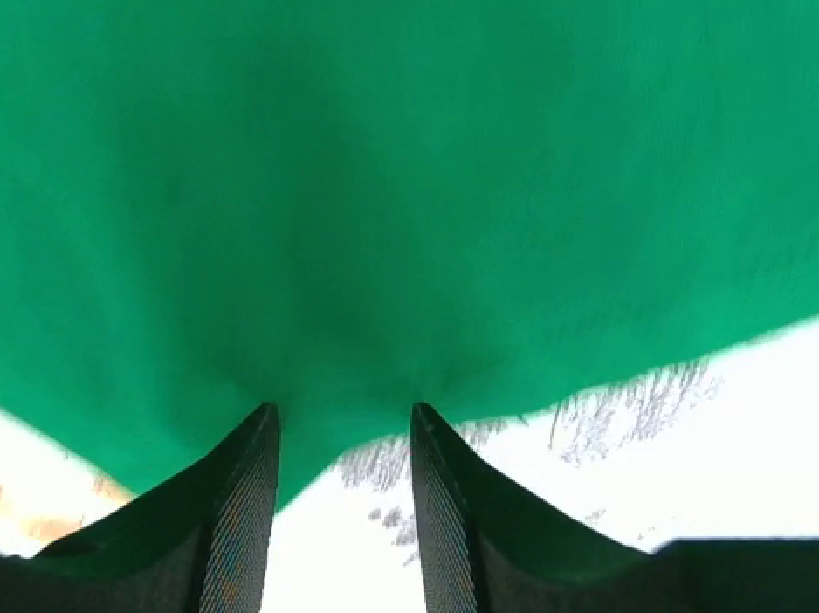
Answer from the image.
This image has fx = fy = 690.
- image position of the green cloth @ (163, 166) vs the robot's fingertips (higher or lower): higher
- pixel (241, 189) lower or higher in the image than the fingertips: higher
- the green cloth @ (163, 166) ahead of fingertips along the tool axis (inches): 0.5
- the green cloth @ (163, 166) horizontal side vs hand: left
